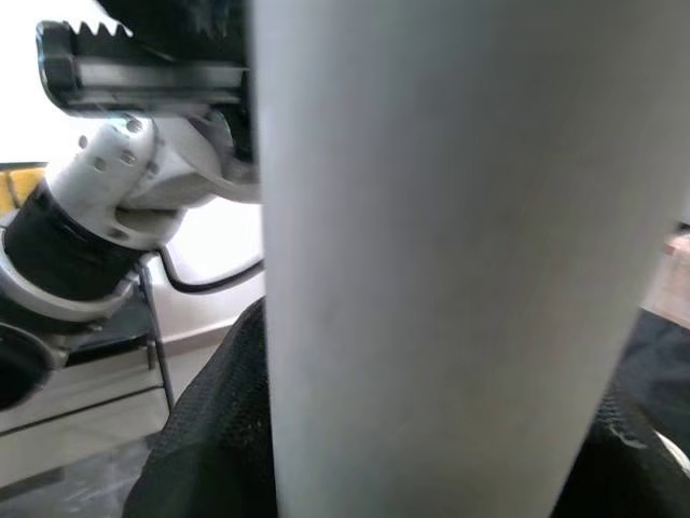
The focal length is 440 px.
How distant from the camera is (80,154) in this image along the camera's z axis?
17.9 cm

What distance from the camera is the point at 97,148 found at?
17.6 cm

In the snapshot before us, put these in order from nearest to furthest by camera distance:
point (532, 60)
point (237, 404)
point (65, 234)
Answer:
point (532, 60), point (237, 404), point (65, 234)

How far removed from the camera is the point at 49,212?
198mm

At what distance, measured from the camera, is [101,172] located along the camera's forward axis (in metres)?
0.181

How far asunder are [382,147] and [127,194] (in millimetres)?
180

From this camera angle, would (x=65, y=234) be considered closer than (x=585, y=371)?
No

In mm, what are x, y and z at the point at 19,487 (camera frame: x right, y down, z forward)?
(-241, 172, 325)

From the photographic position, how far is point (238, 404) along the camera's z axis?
6.2cm

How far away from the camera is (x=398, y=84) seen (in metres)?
0.039

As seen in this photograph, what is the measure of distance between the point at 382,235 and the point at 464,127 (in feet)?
0.042

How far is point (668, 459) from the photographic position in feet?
0.208

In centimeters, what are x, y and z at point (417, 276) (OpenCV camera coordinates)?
(0.8, 0.2, 4.6)

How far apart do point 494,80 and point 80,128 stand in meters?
0.184

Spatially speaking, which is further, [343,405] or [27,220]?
[27,220]

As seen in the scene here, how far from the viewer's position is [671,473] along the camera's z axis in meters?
0.062
